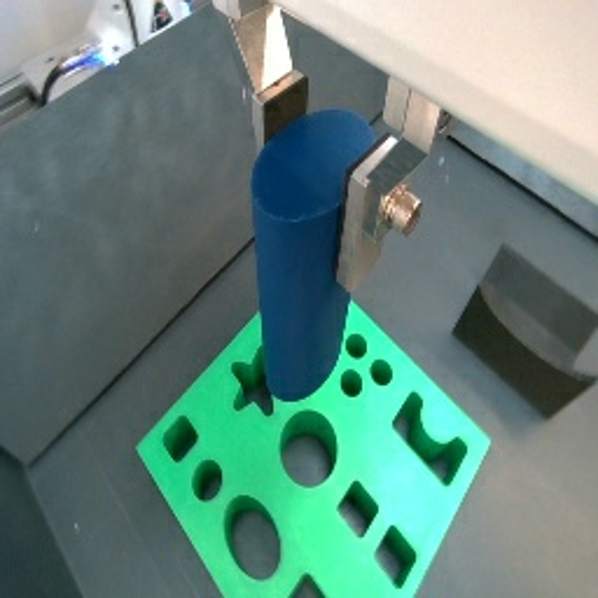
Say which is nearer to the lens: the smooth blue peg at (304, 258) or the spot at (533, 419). the smooth blue peg at (304, 258)
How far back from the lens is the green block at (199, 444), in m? Depth: 0.329 metres.
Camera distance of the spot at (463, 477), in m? Looks like 0.316 metres.
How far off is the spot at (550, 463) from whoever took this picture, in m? 0.370 metres.
